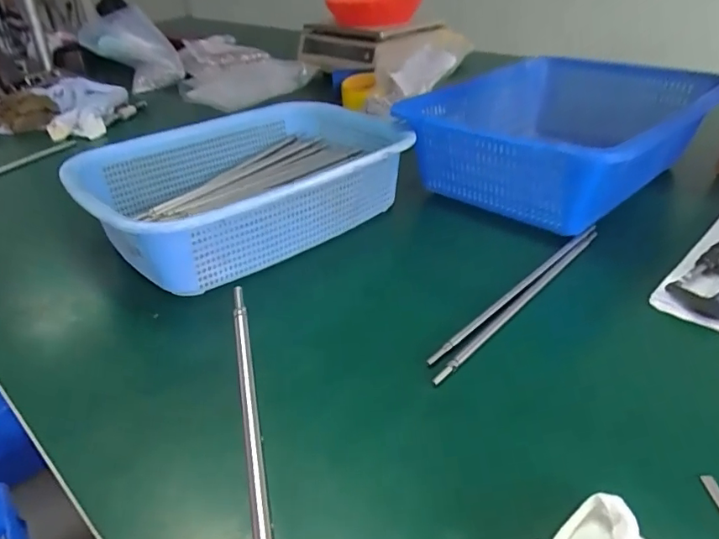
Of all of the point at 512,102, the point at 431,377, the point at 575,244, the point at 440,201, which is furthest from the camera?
the point at 512,102

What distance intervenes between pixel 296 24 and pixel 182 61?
1.161 feet

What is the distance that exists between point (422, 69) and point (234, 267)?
505 millimetres

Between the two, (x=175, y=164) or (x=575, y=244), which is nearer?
(x=575, y=244)

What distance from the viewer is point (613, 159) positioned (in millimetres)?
446

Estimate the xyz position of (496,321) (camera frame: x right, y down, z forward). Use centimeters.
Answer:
(11.2, 4.2, 42.4)

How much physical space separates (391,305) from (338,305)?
0.167 ft

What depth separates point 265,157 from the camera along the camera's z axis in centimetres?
63.0

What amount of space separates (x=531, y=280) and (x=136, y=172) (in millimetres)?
425

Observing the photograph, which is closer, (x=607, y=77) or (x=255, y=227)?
(x=255, y=227)

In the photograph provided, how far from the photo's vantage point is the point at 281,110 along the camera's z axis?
65.6 cm

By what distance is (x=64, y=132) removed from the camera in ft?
2.60

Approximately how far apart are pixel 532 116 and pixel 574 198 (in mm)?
264

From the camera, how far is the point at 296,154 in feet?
2.07

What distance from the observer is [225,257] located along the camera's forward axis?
455 millimetres

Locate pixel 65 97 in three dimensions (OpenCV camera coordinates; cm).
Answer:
(-48.0, -28.0, 83.3)

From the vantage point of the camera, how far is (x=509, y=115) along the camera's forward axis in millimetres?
729

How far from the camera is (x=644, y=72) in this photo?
0.63 m

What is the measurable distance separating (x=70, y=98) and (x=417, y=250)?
0.65 meters

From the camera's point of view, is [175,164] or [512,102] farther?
[512,102]

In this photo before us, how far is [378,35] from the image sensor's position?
905 millimetres

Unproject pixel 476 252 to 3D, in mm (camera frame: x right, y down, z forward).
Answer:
(124, -18, 548)

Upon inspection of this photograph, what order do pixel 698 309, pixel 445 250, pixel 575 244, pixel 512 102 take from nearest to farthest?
pixel 698 309 < pixel 575 244 < pixel 445 250 < pixel 512 102
